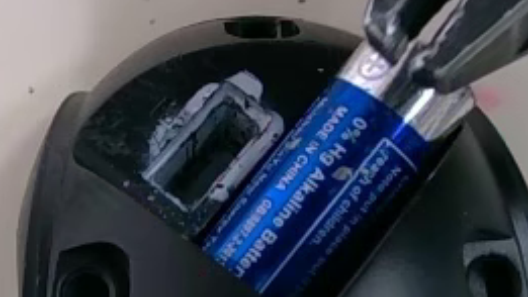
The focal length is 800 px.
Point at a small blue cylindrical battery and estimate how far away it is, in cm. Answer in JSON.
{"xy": [330, 188], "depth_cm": 7.8}
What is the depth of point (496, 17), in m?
0.067
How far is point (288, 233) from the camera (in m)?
0.078
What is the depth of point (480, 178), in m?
0.084
